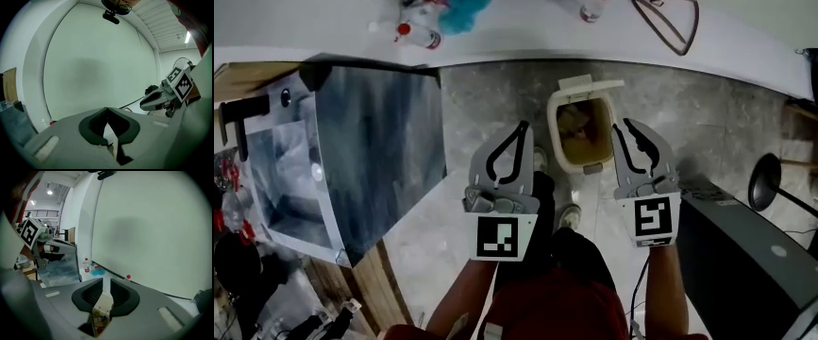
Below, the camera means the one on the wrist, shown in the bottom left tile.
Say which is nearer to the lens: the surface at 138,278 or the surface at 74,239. The nearer one is the surface at 138,278.
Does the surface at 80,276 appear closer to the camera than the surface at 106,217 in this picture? No
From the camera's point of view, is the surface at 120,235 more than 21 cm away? Yes
